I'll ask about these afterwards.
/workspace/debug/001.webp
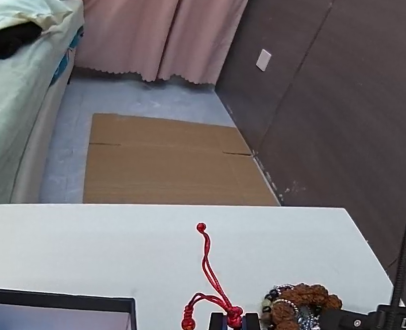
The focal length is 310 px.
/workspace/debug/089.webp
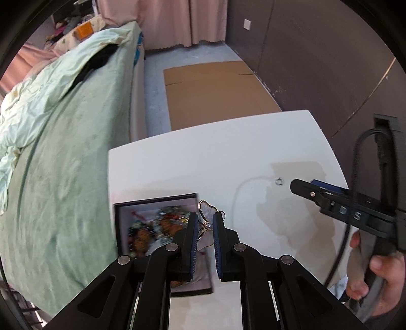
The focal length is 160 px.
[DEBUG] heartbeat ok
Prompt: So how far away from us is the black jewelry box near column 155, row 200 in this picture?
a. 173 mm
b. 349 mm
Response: a.

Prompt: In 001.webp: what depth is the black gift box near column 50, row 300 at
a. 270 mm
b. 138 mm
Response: b.

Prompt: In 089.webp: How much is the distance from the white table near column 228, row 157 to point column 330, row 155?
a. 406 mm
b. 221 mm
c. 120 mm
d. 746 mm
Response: b.

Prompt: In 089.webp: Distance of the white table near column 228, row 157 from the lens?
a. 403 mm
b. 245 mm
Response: b.

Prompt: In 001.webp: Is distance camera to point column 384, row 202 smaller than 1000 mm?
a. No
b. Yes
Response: b.

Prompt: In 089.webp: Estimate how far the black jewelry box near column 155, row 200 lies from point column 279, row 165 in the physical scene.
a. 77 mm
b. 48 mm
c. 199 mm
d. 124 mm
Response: c.

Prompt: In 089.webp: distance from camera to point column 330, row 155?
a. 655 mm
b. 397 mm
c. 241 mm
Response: c.

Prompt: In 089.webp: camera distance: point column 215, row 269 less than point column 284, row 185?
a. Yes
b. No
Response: a.

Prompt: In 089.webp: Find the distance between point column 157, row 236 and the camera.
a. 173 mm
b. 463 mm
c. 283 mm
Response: a.

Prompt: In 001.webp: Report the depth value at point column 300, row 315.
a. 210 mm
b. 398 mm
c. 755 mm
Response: a.

